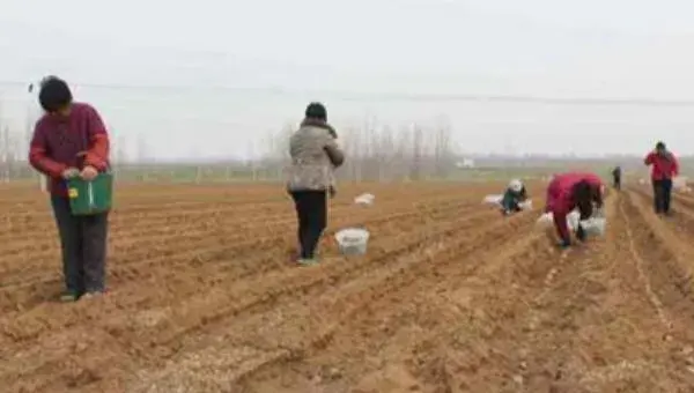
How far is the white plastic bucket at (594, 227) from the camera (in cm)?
1343.0
